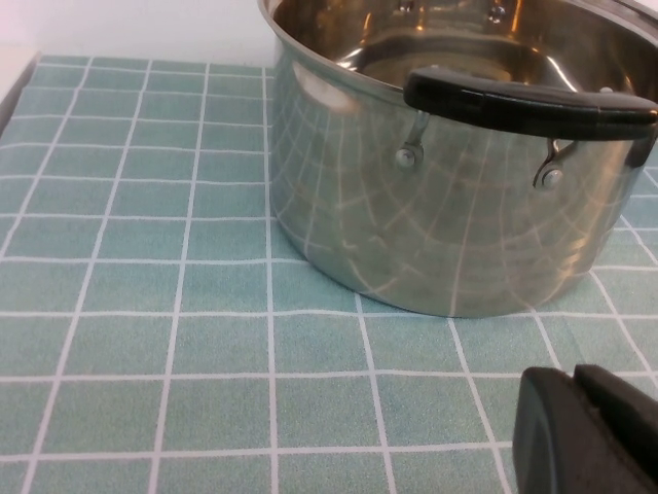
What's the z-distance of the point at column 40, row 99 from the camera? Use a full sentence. Relative to the camera, the point at column 40, row 99 sits at a depth of 37.2 centimetres.
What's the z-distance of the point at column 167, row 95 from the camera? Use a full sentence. Relative to the camera, the point at column 167, row 95 sits at a depth of 39.0 centimetres.
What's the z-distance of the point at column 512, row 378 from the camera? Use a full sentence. Relative to the camera, the point at column 512, row 378 sits at a depth of 24.3 centimetres.
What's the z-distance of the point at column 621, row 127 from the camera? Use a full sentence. Relative to the camera, the point at column 621, row 127 sits at a depth of 16.2 centimetres.
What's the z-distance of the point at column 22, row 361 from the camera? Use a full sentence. Relative to the camera, the point at column 22, row 361 sits at a depth of 23.0 centimetres.
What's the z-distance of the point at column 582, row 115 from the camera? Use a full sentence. Relative to the camera, the point at column 582, row 115 sits at a depth of 15.8 centimetres.
